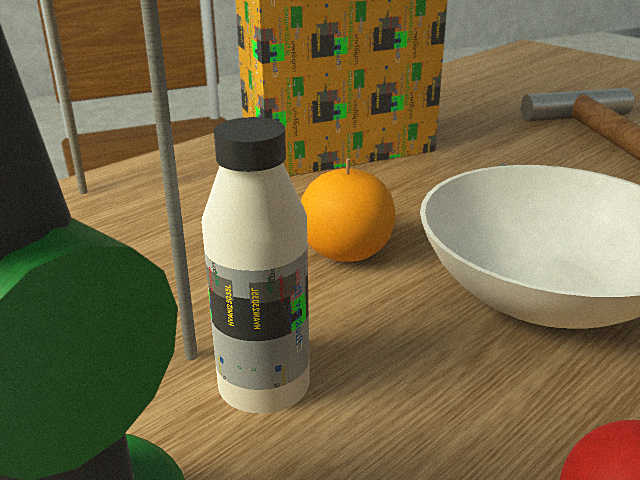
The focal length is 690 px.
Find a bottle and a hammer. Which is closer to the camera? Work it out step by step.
Bottle: at (257, 269), depth ≈ 29.7 cm
Hammer: at (590, 113), depth ≈ 66.3 cm
Comparison: 29.7 < 66.3
Closer to the camera: bottle
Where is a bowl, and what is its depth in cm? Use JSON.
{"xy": [541, 242], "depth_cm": 46.8}
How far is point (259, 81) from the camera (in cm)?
54.4
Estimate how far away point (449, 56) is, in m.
4.26
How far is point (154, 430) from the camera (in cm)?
32.8
